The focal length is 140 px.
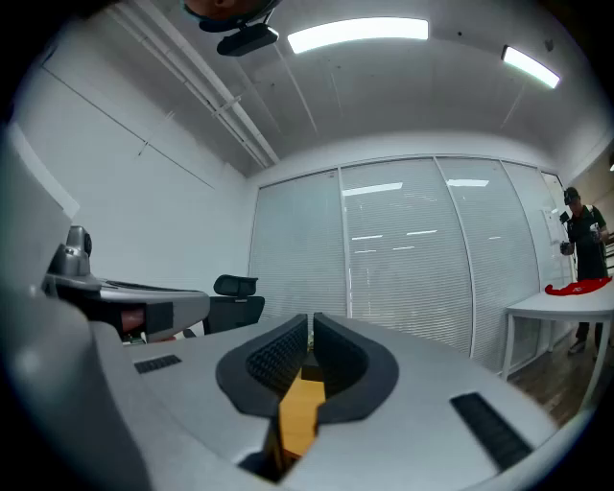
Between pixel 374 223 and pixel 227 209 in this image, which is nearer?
pixel 374 223

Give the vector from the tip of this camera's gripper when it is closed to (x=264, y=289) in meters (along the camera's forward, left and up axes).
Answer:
(1.270, 0.445, -0.388)

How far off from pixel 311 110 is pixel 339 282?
219.0 centimetres

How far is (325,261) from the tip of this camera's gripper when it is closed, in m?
1.16

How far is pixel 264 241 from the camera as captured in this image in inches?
59.57

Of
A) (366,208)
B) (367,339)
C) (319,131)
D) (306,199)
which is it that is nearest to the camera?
(367,339)

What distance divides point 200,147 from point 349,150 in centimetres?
165.3

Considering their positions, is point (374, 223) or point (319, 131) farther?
point (319, 131)

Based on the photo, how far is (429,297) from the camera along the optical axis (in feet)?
2.92

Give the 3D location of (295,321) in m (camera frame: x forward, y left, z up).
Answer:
(0.091, 0.009, -0.052)

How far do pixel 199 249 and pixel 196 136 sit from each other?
1250 millimetres

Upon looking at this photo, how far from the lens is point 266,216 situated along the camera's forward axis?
158.7 centimetres

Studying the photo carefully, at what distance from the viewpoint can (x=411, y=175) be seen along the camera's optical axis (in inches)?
45.41

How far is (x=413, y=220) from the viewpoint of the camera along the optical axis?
1.07m

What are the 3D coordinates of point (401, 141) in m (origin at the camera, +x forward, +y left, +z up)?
(1.247, -1.015, 1.147)

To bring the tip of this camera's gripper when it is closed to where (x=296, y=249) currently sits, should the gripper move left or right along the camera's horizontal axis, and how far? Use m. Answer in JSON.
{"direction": "left", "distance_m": 0.114}

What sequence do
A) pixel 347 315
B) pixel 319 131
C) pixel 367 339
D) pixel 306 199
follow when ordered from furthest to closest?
pixel 319 131 > pixel 306 199 > pixel 347 315 > pixel 367 339

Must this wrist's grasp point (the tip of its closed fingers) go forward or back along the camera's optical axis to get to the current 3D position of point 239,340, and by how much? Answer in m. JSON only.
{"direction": "back", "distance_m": 0.045}

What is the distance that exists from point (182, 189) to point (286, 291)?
135.3cm

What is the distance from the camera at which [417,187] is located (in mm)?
1110

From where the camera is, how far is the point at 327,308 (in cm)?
114.4

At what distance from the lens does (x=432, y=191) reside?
41.51 inches

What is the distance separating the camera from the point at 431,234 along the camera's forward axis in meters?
0.99

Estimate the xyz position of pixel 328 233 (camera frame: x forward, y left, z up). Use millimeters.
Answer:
(1301, -170, 103)

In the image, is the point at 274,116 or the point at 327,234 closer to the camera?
the point at 327,234

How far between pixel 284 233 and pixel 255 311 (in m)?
0.78

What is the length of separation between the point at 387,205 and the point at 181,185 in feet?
6.13
